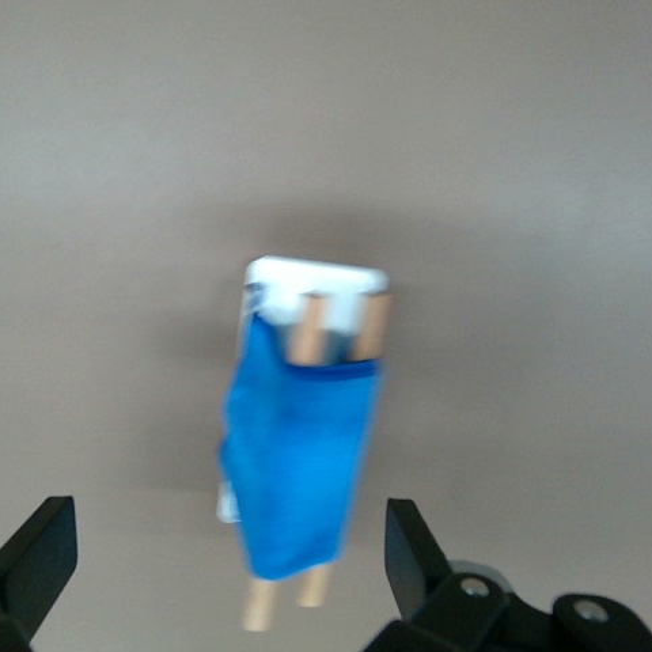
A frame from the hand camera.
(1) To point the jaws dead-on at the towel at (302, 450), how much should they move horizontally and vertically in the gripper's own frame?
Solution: right: 3.5 centimeters / down: 3.0 centimeters
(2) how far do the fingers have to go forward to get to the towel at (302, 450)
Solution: approximately 17.5 centimeters
